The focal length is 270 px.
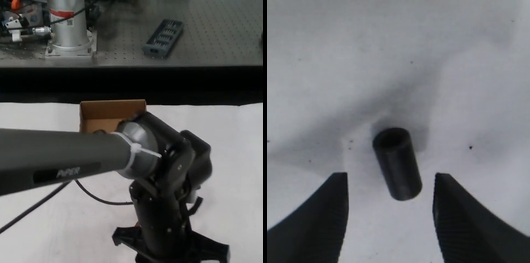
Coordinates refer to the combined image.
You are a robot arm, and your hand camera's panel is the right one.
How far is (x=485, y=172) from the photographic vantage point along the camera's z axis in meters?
0.178

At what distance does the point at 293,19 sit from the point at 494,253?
0.095 meters

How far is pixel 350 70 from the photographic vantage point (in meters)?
0.111

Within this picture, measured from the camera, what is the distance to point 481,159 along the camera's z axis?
0.170 meters

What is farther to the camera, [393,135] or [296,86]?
[393,135]

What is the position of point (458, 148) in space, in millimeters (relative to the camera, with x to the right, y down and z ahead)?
(34, 10, 157)

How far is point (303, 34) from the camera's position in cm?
9.8

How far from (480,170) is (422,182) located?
0.130 feet

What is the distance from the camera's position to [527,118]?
0.165 meters

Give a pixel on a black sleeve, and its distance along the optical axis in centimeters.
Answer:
(397, 163), 12.8 centimeters

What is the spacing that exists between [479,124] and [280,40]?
0.109 meters

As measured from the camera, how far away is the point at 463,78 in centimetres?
13.4

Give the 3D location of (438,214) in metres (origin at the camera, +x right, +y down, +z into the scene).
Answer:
(0.016, 0.034, 0.112)

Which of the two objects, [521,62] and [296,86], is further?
[521,62]

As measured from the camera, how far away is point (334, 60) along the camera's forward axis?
107 mm

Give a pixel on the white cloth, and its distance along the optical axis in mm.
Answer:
(296, 66), 103 mm

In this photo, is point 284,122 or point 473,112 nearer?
point 284,122

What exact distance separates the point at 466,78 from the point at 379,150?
0.183 feet

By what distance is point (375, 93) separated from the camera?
0.397ft
